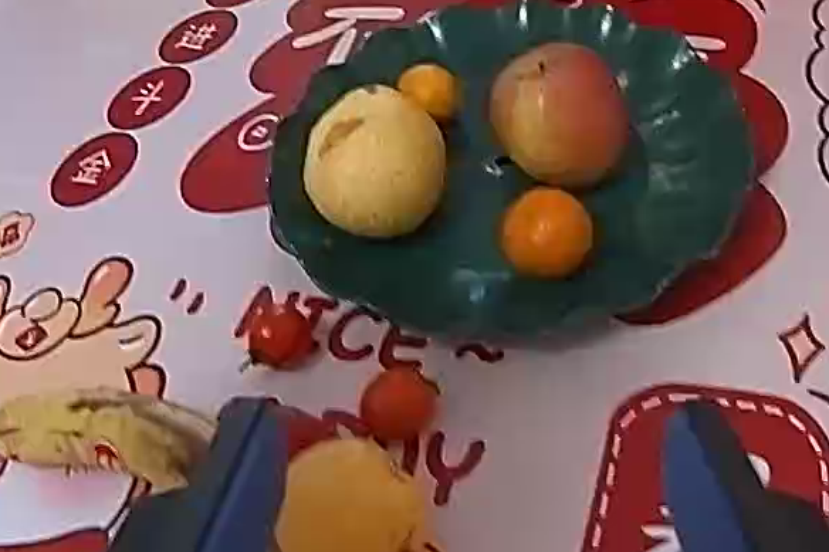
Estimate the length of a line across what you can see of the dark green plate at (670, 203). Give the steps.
True size ~ 23.4 cm
Edges: (272, 207), (750, 133)
Apparent size = sqrt((750 - 272)**2 + (207 - 133)**2) = 484 px
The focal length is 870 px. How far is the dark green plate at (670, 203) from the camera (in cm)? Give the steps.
Distance = focal length * true size / apparent size = 870 * 23.4 / 484 = 42.1 cm
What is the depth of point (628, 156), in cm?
42.6
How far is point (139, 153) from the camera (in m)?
0.49
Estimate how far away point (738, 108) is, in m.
0.42
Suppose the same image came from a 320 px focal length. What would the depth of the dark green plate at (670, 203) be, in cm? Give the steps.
Distance = focal length * true size / apparent size = 320 * 23.4 / 484 = 15.5 cm
